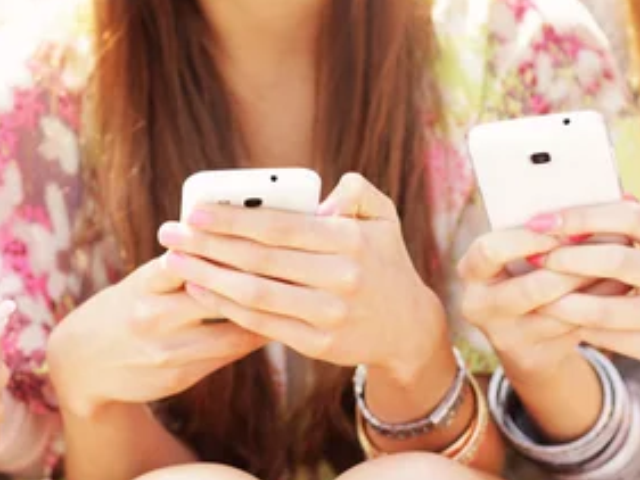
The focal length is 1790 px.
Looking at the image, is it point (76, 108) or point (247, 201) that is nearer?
point (247, 201)

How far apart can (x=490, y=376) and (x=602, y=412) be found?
0.25 meters

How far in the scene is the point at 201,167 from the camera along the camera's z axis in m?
2.39

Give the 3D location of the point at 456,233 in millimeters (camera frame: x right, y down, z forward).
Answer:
(180, -9, 2374)

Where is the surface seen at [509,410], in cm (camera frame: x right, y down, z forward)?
(24, 21, 227)

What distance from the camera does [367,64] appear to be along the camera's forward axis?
2.37m

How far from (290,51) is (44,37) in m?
0.34

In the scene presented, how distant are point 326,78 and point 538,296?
1.96ft

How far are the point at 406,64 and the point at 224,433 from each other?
0.55m

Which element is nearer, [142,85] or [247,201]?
[247,201]

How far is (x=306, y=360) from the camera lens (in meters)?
2.41

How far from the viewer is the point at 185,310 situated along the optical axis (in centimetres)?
201

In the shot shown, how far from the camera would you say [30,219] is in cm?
231

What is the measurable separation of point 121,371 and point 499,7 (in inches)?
28.7

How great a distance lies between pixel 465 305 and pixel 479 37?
0.50 metres

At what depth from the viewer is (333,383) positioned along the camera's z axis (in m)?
2.35

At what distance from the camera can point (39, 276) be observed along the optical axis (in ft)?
7.56

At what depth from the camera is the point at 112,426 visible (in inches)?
86.0

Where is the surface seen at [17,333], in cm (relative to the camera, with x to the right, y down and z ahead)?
(-38, 12, 227)

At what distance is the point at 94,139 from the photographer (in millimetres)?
2361
